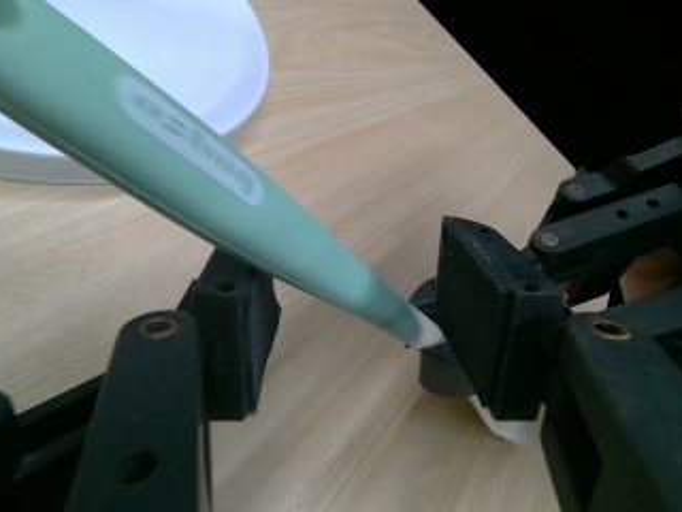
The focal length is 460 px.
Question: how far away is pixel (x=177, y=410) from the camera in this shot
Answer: 5.6 cm or so.

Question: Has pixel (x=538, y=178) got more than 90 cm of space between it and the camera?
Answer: No.

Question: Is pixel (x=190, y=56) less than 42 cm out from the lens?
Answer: Yes.

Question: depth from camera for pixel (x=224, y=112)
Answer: That's 18.7 cm.

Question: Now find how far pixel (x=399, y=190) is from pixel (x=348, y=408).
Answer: It comes to 13.2 cm.

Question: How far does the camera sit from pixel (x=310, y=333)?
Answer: Roughly 16.5 cm from the viewpoint.

